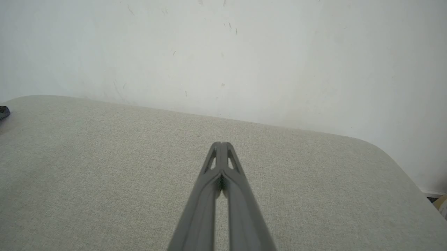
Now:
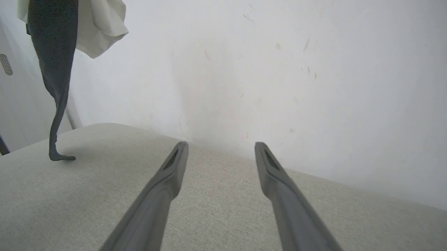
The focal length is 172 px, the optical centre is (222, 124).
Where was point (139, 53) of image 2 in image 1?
[51, 11]
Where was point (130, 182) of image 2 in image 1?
[66, 143]
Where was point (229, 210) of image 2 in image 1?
[162, 149]
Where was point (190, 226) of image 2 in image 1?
[128, 165]
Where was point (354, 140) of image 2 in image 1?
[271, 87]
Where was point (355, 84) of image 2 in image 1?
[267, 38]
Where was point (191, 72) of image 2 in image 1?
[117, 30]
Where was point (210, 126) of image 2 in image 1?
[148, 87]
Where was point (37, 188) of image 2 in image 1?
out of view
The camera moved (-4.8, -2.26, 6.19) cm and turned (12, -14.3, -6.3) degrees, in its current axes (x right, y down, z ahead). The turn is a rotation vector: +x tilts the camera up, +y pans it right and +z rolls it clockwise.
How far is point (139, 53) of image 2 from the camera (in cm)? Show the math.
Match in image 1: (51, 11)
Lens distortion: too large to triangulate
Depth ≈ 61.3 cm
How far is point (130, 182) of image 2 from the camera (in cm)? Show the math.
Match in image 1: (66, 143)
Lens distortion: small
Without the rotation = (66, 143) rotated by (-12, 14.3, 6.3) degrees = (125, 161)
Shift in y = 161 − 182 = -21 px
Pixels from centre = 161 − 124 = 37 px
Depth = (focal length × move down − pixels from centre × move ahead) ÷ shift = (172 × (-2.26) − 37 × 6.19) ÷ (-21) = (-388.72 − 229.03) ÷ (-21) = -617.75 ÷ (-21) = 29.4 cm
